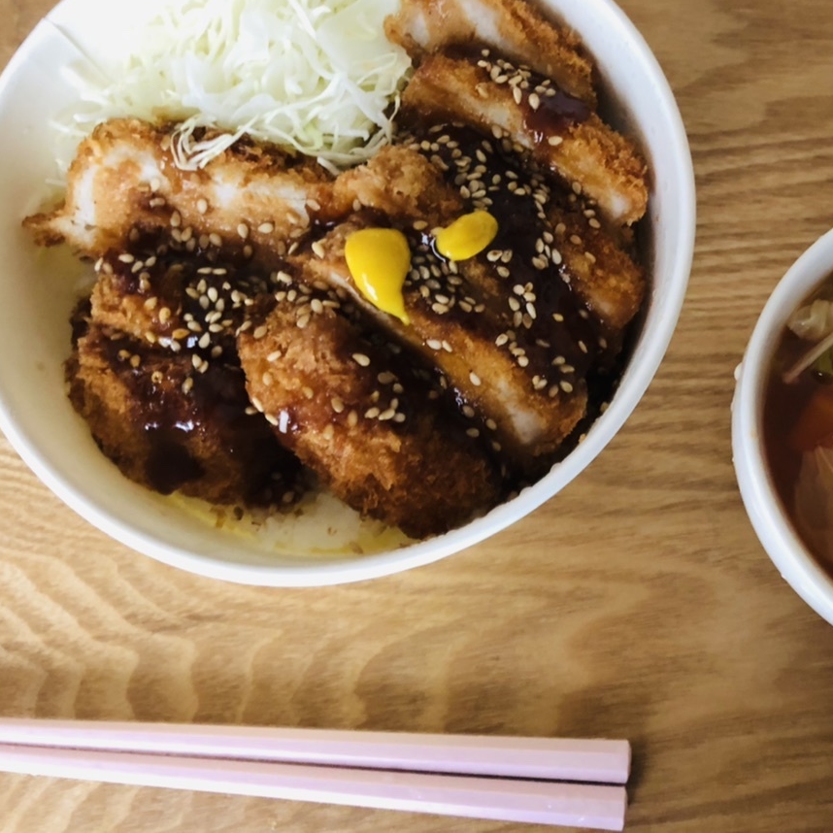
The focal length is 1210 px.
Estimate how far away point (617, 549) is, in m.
0.281
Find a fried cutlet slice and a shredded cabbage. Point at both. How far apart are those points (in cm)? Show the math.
Fried cutlet slice: pixel (179, 196), depth ≈ 27.7 cm
Shredded cabbage: pixel (270, 58), depth ≈ 29.0 cm
Difference across the image ≈ 3.9 cm
Depth difference = 29.0 - 27.7 = 1.3 cm
Total distance = √(difference across the image² + depth difference²) = √(3.9² + 1.3²) = 4.1 cm
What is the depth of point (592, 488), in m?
0.285
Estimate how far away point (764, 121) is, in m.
0.310
